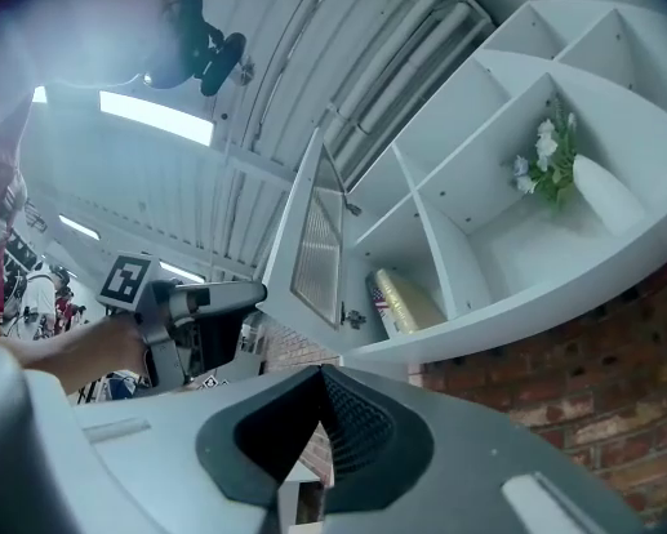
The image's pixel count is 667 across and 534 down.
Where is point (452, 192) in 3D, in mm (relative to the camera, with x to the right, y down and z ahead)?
(282, -177, 413)

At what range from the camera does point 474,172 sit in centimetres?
36.1

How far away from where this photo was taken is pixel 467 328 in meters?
0.248

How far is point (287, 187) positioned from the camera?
163.1 centimetres

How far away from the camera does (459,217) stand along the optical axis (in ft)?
1.529

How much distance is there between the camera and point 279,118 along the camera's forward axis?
4.318 ft

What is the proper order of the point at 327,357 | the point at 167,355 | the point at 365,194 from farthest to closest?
the point at 327,357, the point at 365,194, the point at 167,355

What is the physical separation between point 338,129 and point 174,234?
280.8cm

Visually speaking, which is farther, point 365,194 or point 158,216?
point 158,216

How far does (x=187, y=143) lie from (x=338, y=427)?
7.383 ft

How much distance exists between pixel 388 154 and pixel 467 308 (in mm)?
591

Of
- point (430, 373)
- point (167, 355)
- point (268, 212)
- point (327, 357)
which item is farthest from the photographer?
point (268, 212)

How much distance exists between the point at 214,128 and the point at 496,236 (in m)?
1.649

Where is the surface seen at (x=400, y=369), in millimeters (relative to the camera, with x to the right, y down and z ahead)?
(193, 291, 502)

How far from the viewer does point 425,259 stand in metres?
0.613

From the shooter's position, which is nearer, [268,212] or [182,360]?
[182,360]

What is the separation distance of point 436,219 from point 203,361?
483 millimetres

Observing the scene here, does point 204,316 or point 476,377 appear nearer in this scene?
point 204,316

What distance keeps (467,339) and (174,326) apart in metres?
0.439

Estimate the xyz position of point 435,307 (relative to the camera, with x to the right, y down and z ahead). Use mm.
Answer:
(282, 111, 500)

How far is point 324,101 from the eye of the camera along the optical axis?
1213 millimetres

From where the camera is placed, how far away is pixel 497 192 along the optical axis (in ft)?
1.272

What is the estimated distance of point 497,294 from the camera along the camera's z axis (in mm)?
393
